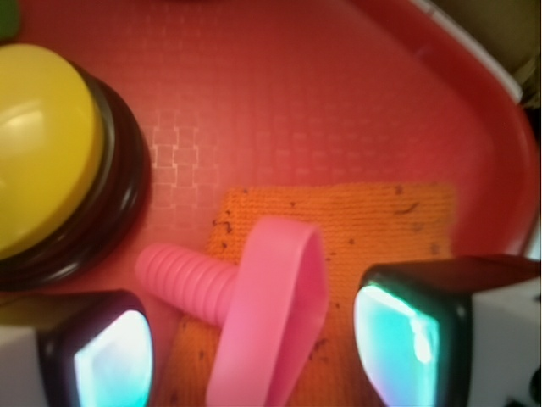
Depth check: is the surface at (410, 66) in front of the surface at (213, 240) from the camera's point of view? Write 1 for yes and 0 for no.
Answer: 0
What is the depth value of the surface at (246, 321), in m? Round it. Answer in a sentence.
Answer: The surface at (246, 321) sits 0.06 m from the camera.
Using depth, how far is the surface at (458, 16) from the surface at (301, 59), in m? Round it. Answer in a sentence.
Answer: The vector from the surface at (458, 16) to the surface at (301, 59) has a length of 0.13 m.
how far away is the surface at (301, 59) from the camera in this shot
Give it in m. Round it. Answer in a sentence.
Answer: The surface at (301, 59) sits 0.14 m from the camera.
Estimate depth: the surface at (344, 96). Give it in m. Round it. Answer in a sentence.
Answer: The distance between the lens and the surface at (344, 96) is 0.13 m.
